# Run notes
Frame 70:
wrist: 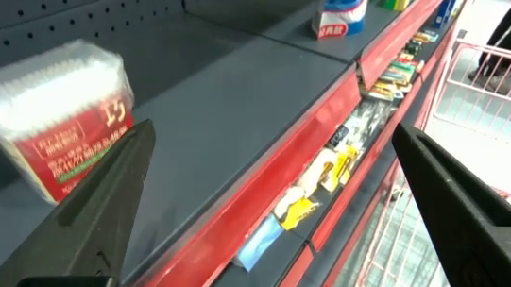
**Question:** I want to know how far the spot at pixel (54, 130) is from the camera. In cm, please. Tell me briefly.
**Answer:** Approximately 19.0cm.

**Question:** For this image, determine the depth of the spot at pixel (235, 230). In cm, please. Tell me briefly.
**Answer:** About 23.9cm.

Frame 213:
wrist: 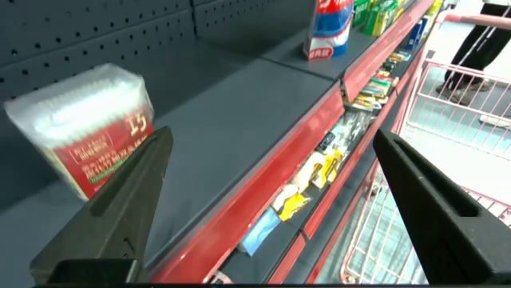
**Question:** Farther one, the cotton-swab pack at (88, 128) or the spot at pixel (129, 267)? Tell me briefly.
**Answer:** The cotton-swab pack at (88, 128) is deeper.

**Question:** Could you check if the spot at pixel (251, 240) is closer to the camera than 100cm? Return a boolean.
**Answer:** true

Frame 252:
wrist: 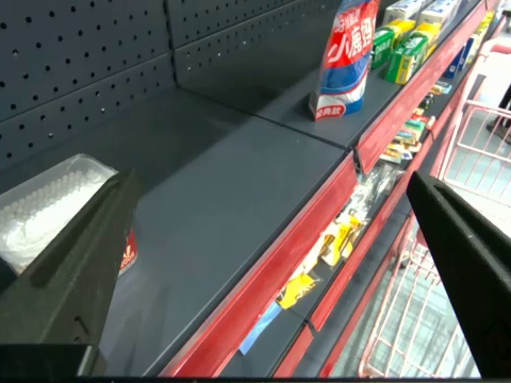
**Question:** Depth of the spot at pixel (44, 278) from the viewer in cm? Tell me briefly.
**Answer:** Maybe 8.1cm.

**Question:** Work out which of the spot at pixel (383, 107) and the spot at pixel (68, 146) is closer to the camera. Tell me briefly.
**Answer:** That's the spot at pixel (68, 146).

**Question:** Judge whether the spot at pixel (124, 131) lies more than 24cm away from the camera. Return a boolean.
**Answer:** true

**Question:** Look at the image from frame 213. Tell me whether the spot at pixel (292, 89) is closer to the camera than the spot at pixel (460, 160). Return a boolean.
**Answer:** true

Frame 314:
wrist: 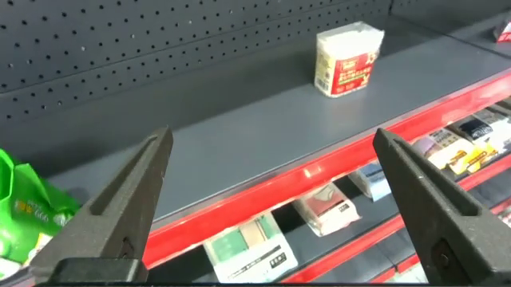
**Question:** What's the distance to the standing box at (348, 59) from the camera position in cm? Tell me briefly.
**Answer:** Roughly 34.5cm from the viewpoint.

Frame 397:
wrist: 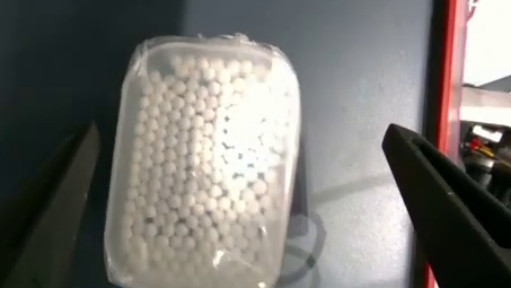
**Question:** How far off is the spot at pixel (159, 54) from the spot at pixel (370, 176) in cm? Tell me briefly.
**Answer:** Roughly 12.4cm.

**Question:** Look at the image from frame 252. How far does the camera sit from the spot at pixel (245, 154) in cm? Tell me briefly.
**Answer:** The spot at pixel (245, 154) sits about 41.4cm away.

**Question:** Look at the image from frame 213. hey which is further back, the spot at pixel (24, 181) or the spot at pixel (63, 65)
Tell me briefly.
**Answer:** The more distant is the spot at pixel (63, 65).

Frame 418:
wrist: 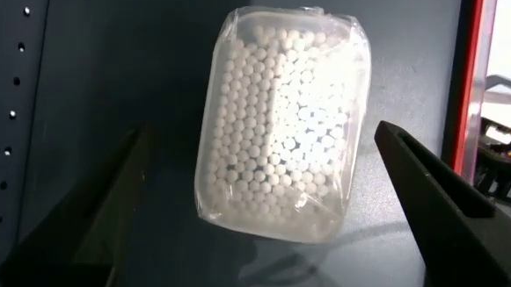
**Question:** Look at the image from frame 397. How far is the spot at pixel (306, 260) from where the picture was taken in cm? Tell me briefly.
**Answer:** Estimated at 19.5cm.

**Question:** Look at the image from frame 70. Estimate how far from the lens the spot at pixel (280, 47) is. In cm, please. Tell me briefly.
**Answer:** Approximately 41.6cm.

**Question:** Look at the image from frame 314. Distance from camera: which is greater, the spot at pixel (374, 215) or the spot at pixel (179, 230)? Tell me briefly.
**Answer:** The spot at pixel (374, 215), it's more distant.

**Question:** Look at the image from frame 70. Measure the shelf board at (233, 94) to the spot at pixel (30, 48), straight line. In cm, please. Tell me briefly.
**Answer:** 25.5cm or so.

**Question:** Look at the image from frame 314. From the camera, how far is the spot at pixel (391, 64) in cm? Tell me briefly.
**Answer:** Around 43.3cm.

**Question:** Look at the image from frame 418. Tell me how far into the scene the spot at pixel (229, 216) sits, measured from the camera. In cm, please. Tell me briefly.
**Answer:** Somewhere near 11.8cm.

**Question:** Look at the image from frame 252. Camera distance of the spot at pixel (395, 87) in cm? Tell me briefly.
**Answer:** Roughly 54.4cm.

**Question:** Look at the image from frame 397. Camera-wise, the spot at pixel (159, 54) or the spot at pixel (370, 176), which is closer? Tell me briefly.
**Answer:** The nearer one is the spot at pixel (159, 54).

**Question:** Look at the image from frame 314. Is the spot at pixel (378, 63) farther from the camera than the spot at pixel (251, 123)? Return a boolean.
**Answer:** true

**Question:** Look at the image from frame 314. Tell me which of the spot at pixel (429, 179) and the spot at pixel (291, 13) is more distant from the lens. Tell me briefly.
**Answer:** It would be the spot at pixel (291, 13).

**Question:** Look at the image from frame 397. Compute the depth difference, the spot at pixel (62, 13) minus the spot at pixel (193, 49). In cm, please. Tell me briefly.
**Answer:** That's about 7.5cm.

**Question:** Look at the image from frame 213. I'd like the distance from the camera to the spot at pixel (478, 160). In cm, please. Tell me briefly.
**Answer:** 155.3cm from the camera.

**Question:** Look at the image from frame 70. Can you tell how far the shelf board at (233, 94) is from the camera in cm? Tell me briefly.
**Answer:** It's roughly 33.3cm from the lens.

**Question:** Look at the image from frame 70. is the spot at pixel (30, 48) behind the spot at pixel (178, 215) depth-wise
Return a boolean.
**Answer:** true

